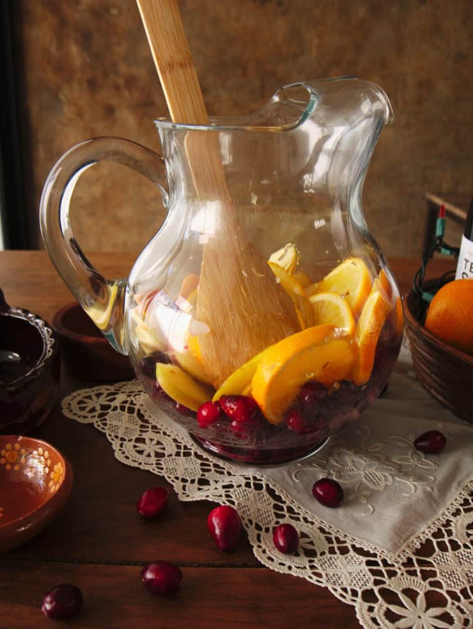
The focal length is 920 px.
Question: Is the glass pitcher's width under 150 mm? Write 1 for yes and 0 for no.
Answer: 0

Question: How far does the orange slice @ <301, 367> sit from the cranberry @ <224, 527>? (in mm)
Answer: about 101 mm

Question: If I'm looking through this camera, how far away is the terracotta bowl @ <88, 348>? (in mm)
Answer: about 681 mm

